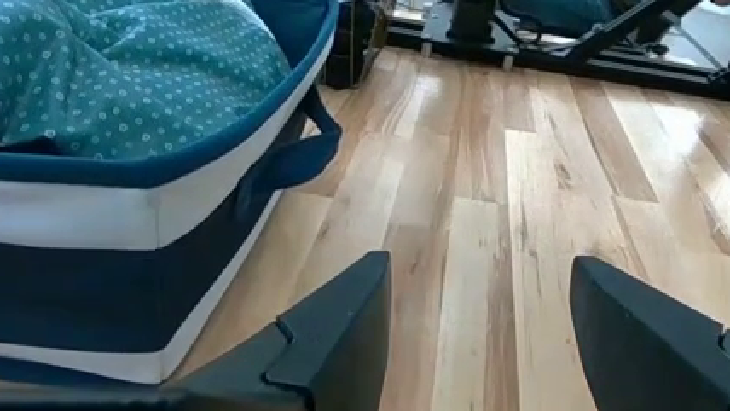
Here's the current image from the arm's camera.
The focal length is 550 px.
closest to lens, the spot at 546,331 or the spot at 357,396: the spot at 357,396
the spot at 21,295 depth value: 24.6 centimeters
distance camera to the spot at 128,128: 27.2 centimeters
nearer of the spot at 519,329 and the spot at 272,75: the spot at 519,329
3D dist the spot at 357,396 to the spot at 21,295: 21.6 centimeters
